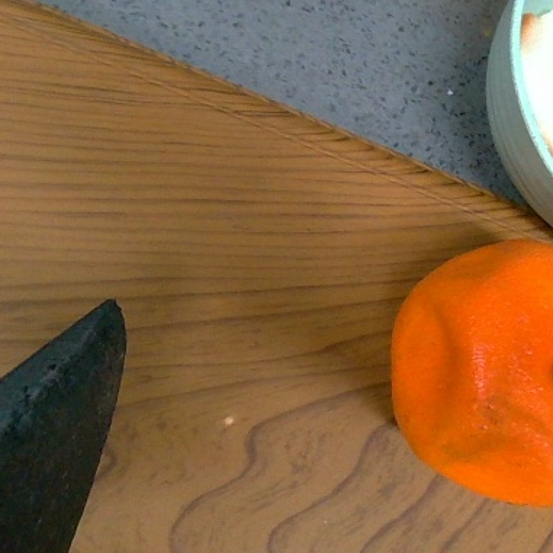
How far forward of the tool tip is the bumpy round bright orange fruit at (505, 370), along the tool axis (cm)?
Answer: Roughly 2.6 centimetres.
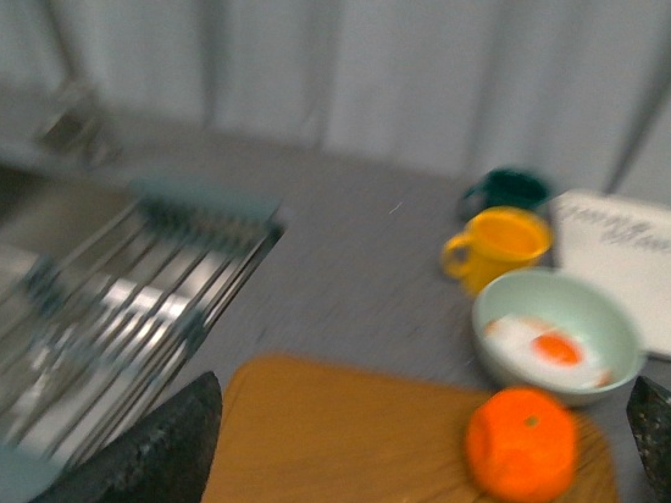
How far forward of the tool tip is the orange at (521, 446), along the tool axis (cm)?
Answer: Roughly 13.7 centimetres.
